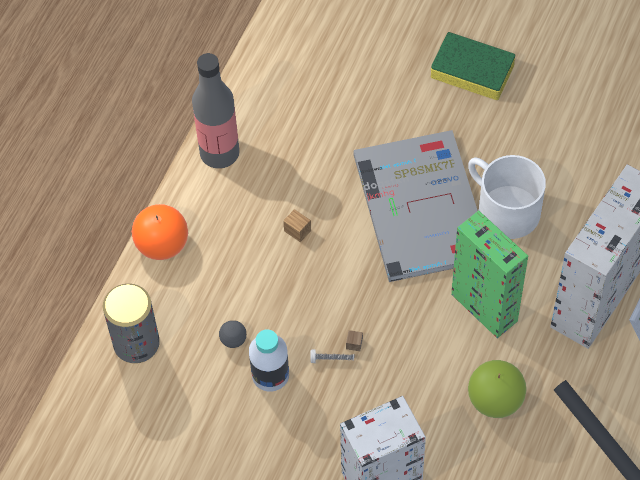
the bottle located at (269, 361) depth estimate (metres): 2.41
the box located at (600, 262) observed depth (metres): 2.32
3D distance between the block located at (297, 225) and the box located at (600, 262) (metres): 0.47
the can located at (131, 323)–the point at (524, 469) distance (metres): 0.57
